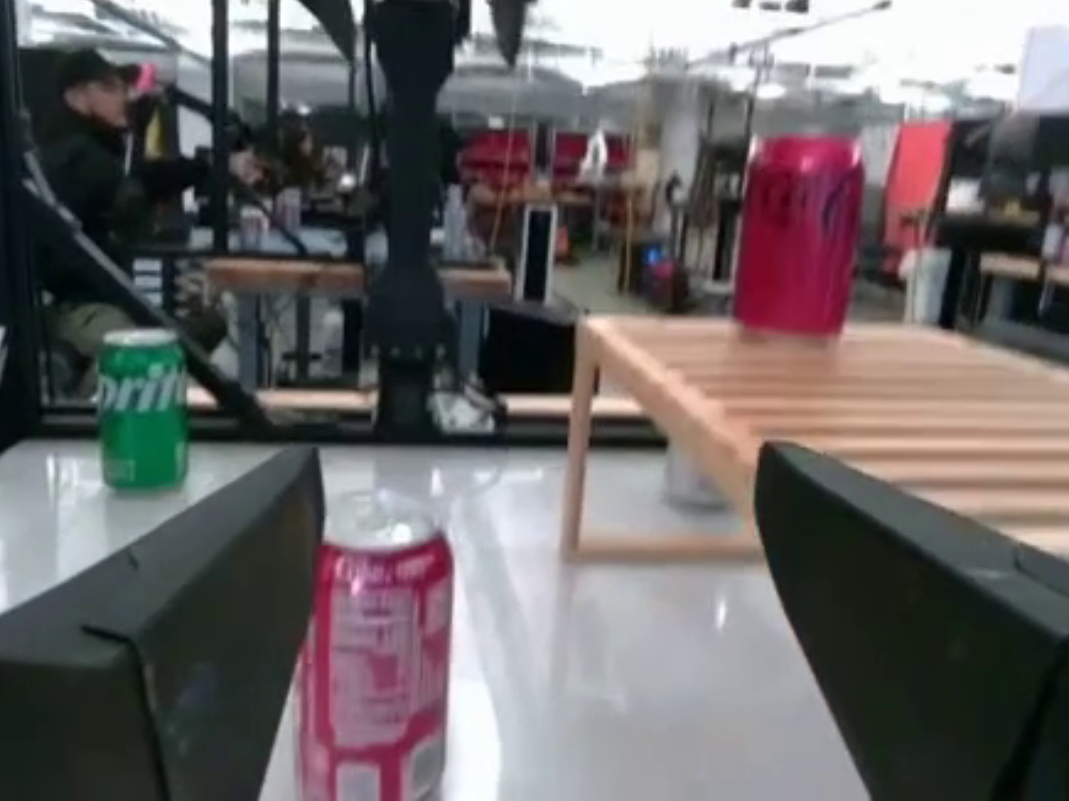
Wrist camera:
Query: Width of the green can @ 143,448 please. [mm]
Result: roughly 66 mm
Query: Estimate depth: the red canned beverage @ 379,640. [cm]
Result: roughly 30.6 cm
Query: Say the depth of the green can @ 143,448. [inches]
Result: roughly 24.7 in
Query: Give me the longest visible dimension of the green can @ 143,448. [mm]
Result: roughly 127 mm
